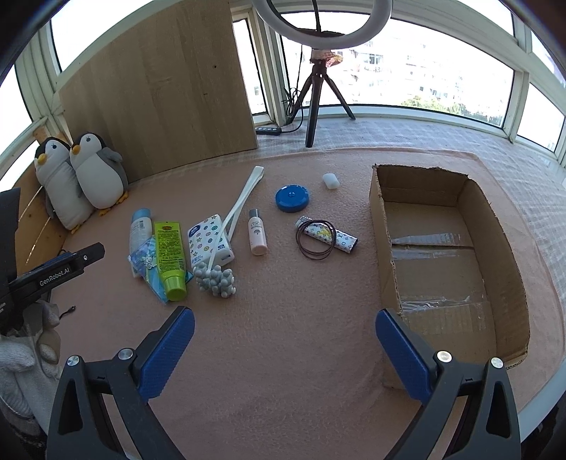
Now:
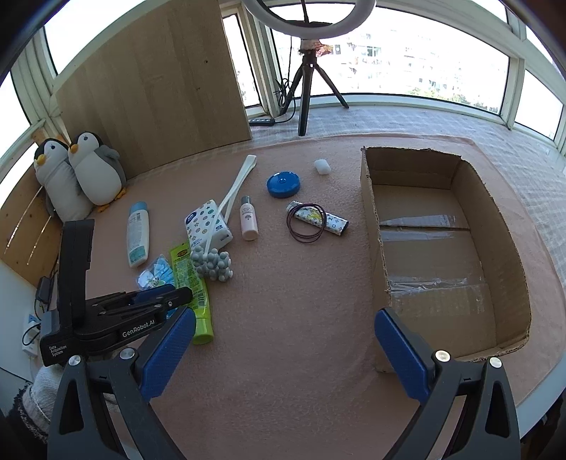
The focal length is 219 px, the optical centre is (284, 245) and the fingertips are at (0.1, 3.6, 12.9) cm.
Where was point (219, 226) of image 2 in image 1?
[222, 245]
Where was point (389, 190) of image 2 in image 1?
[397, 208]
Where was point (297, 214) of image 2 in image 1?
[307, 230]
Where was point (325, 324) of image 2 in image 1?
[336, 341]
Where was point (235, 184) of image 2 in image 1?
[241, 196]
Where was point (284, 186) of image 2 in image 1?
[293, 200]
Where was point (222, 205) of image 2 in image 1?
[227, 220]
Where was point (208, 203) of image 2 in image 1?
[212, 218]
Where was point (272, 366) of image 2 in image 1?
[283, 382]
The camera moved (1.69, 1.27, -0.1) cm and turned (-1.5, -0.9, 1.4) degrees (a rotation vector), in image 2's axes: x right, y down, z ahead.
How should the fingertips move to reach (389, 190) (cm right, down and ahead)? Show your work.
In image 1: (397, 208)
Lens distortion: too large to triangulate
Estimated depth ≈ 28.2 cm
Right of the camera ≈ 15.2 cm
Down from the camera ≈ -7.9 cm
Offset = (right, down, depth) − fingertips = (15.2, -7.9, 28.2) − (0.1, 3.6, 12.9) = (15.1, -11.5, 15.3) cm
Would the fingertips close on that exact spot? no
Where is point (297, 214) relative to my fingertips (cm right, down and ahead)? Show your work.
In image 1: (307, 230)
Lens distortion: small
Corrected for the turn = (307, 230) rotated by (1.5, 0.9, -1.4) degrees = (310, 224)
Disparity in x = 310 − 297 = 13 px
Pixels from centre = 310 − 284 = 26 px
Depth = (focal length × move right − pixels from centre × move ahead) ÷ disparity = (219 × 1.69 − 26 × (-0.1)) ÷ 13 = (370.11 − (-2.6)) ÷ 13 = 372.71 ÷ 13 = 28.7 cm
Right of the camera ≈ 1.8 cm
Down from the camera ≈ -4.2 cm
Offset = (right, down, depth) − fingertips = (1.8, -4.2, 28.7) − (0.1, 3.6, 12.9) = (1.7, -7.8, 15.8) cm
Would the fingertips close on that exact spot? no
